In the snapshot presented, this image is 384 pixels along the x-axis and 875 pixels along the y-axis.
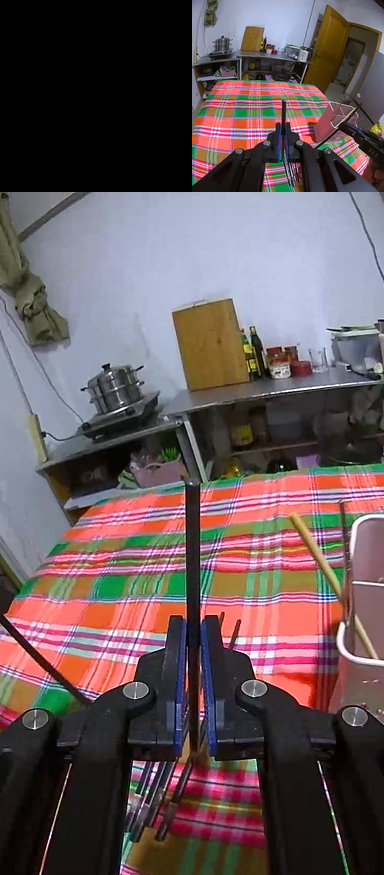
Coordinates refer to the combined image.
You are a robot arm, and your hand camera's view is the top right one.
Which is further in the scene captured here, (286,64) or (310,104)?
(286,64)

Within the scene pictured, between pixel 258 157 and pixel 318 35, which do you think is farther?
pixel 318 35

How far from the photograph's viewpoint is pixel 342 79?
3405mm

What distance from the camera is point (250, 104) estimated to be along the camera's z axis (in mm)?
374

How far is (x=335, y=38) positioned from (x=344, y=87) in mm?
2474

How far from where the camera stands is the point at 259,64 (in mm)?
1423

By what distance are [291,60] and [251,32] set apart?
31.64 inches

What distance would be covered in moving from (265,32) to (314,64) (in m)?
1.03

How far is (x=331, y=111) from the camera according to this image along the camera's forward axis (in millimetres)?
272

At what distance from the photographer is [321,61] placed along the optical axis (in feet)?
5.10

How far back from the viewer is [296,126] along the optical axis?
349mm

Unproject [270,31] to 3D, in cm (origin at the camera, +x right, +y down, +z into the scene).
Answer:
(-27.2, -109.7, 123.2)

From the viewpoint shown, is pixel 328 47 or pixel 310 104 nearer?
pixel 310 104

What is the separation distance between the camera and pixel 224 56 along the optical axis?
86.5cm

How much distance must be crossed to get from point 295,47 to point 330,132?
1.40 meters

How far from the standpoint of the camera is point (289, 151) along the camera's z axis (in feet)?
0.22

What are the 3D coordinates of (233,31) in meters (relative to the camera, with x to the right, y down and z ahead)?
(-0.844, -1.061, 0.986)
